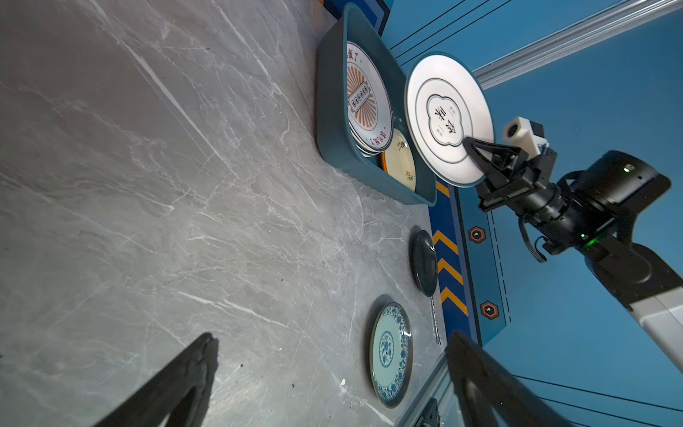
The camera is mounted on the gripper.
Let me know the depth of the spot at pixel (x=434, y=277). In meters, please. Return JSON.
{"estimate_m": 0.626}

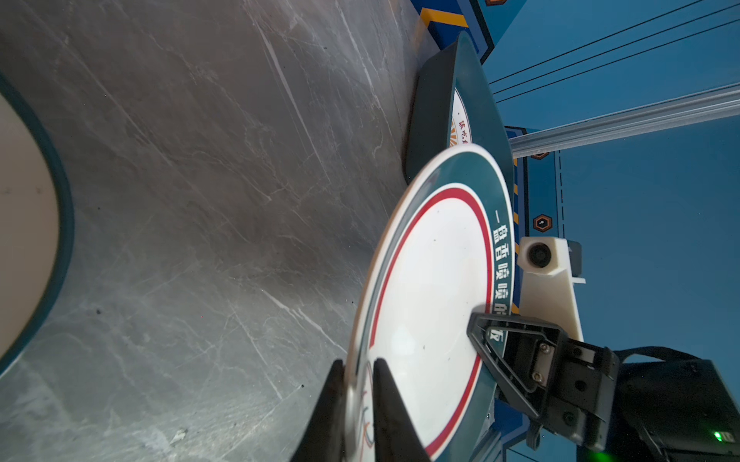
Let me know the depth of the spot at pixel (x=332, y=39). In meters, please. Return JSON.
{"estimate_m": 0.271}

